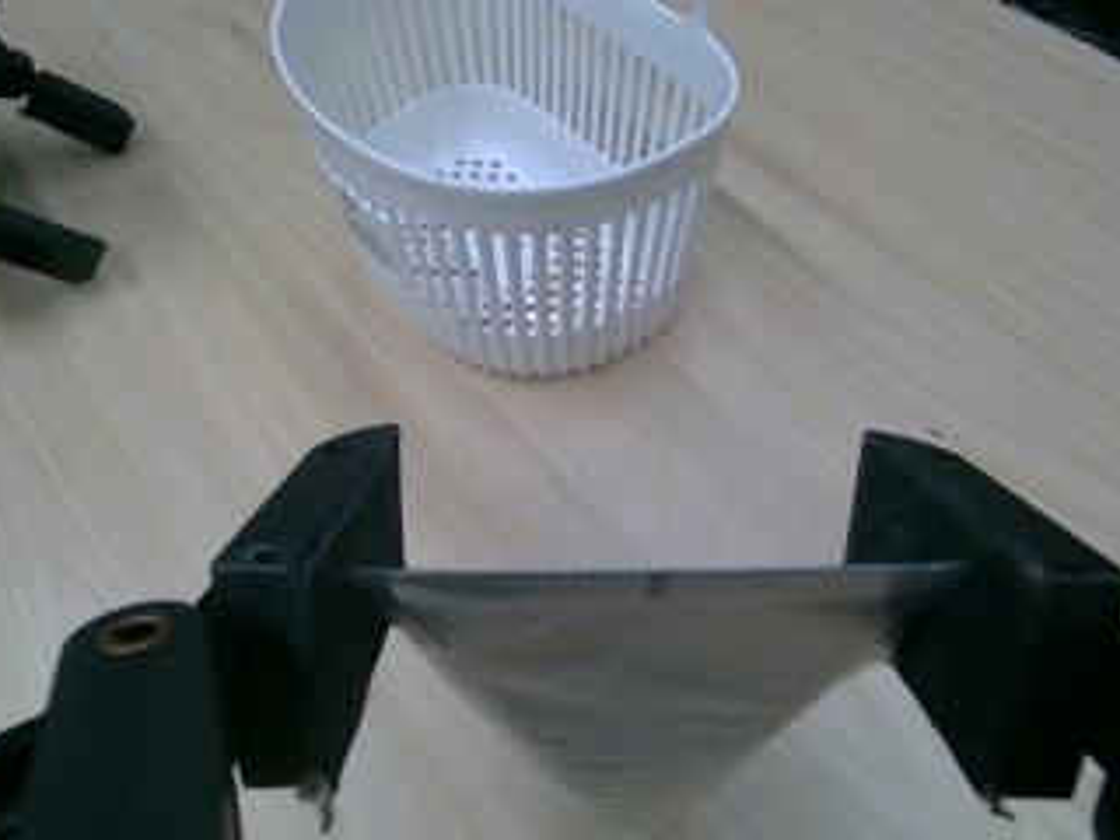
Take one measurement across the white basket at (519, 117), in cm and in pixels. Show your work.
Physical size ≈ 11.5 cm
Opposite edges: (341, 187), (708, 187)
Apparent size = 708 − 341 = 367 px
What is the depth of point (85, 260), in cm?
30.8
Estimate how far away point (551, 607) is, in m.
0.067
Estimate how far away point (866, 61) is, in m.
0.393
